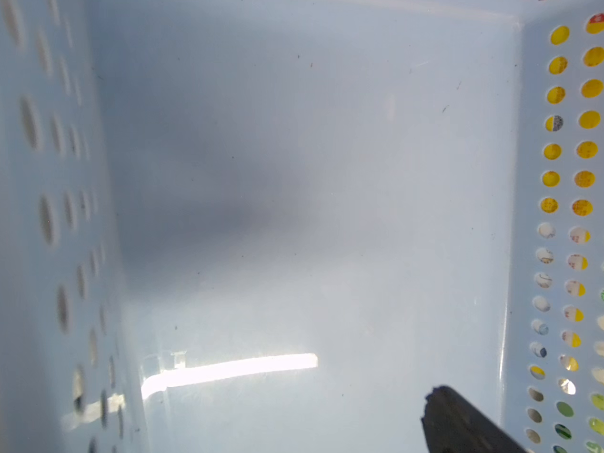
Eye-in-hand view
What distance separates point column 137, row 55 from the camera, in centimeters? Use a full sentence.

Relative to the camera, point column 137, row 55 sits at a depth of 10.9 cm.

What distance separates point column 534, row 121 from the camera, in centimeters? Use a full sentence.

Relative to the camera, point column 534, row 121 sits at a depth of 20.5 cm.

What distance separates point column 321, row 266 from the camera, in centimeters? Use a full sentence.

Relative to the camera, point column 321, row 266 sits at a depth of 15.7 cm.

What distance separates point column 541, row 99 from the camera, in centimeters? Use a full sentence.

Relative to the camera, point column 541, row 99 sits at a depth of 20.0 cm.

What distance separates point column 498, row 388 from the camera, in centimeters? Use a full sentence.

Relative to the camera, point column 498, row 388 sits at a depth of 23.9 cm.

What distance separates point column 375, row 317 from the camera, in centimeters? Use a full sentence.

Relative to the camera, point column 375, row 317 sits at a depth of 17.8 cm.

